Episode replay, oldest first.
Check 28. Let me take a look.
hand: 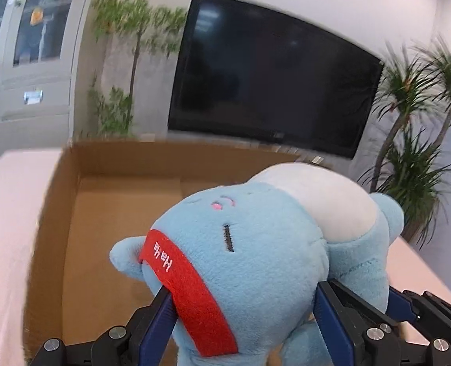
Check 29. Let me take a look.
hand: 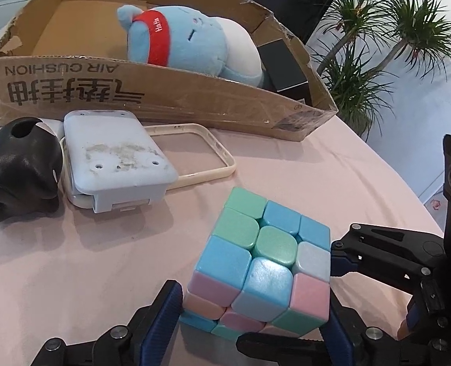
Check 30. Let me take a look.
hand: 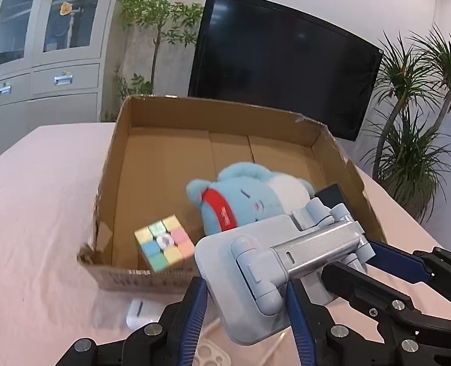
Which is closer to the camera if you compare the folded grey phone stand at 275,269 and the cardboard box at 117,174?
the folded grey phone stand

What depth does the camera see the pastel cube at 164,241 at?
approx. 0.262 m

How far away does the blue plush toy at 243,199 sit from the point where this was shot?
approx. 0.286 m

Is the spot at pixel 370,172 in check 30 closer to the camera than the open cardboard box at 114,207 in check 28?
no

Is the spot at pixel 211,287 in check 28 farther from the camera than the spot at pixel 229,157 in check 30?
no

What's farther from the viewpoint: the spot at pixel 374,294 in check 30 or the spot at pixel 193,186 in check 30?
the spot at pixel 193,186 in check 30

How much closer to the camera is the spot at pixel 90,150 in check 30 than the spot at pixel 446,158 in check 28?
0.524 m

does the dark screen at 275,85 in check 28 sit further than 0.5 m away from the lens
yes

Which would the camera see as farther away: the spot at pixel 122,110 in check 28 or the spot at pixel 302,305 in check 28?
the spot at pixel 122,110 in check 28

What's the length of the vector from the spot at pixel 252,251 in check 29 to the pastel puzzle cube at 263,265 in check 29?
approx. 0.009 m

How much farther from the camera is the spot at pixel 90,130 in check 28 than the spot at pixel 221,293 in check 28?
approx. 0.996 m

